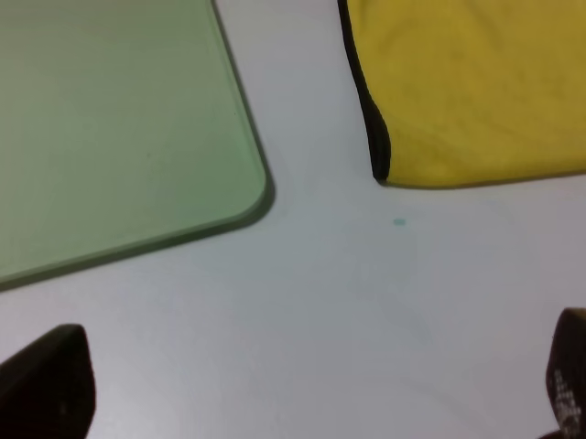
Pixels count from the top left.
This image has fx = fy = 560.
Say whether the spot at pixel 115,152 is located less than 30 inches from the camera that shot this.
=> yes
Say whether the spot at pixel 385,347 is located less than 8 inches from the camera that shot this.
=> no
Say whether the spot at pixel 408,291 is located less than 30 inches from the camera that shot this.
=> yes
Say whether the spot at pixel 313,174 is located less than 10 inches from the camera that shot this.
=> no
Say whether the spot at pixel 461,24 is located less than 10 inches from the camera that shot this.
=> no
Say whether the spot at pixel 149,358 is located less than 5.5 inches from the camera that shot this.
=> no
